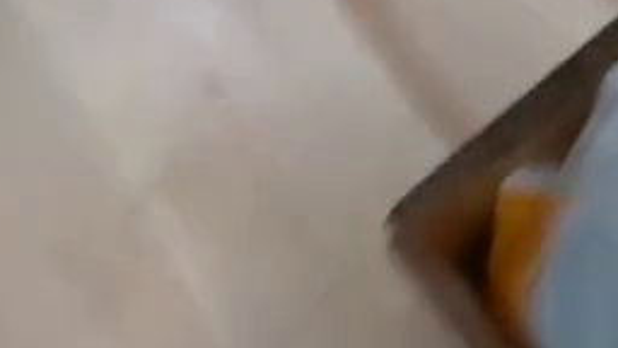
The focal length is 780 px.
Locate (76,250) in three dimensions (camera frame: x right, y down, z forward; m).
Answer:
(-0.074, 0.025, 0.255)

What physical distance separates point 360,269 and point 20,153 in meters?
0.129

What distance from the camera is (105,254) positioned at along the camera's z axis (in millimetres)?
250

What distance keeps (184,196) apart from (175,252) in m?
0.018

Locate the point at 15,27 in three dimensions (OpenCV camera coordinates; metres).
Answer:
(-0.103, -0.050, 0.290)

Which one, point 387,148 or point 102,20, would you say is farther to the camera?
point 102,20

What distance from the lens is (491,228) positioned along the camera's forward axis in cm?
15.7

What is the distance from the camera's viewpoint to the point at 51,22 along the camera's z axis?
0.284 m

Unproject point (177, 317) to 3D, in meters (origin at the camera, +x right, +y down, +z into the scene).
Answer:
(-0.039, 0.044, 0.235)

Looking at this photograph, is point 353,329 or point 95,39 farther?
point 95,39

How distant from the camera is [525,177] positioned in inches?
5.91

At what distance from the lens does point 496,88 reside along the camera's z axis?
0.220m

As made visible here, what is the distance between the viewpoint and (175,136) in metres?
0.253

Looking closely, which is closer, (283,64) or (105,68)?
(283,64)

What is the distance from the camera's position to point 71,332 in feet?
0.810

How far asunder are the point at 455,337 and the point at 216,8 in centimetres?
13.1

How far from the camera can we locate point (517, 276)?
15.0 centimetres

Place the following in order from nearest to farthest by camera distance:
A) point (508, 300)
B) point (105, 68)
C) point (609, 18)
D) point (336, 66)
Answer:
point (508, 300) < point (609, 18) < point (336, 66) < point (105, 68)

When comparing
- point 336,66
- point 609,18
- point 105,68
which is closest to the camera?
point 609,18

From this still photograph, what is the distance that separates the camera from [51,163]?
268 mm

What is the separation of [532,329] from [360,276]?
0.247 feet

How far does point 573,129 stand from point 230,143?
0.123 m

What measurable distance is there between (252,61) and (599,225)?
145mm
